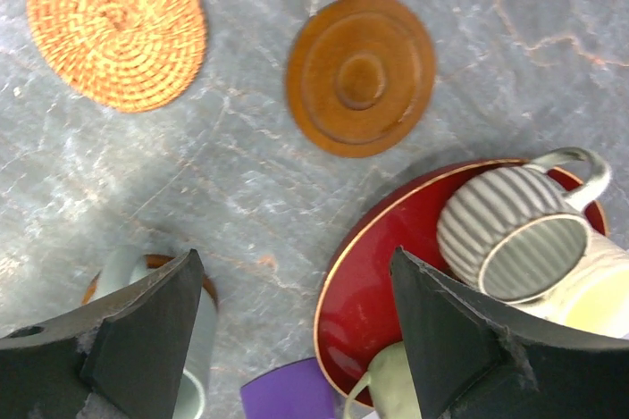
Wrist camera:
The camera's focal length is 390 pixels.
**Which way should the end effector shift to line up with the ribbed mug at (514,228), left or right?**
right

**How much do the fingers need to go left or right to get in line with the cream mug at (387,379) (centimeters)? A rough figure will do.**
right 9 cm

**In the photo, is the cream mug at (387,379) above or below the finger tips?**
below

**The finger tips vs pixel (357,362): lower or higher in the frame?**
higher

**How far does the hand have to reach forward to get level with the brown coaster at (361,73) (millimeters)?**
167 mm

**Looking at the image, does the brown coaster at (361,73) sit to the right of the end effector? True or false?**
true

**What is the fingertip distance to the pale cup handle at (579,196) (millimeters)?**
224 mm

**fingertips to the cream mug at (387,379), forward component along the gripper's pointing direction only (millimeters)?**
32 mm

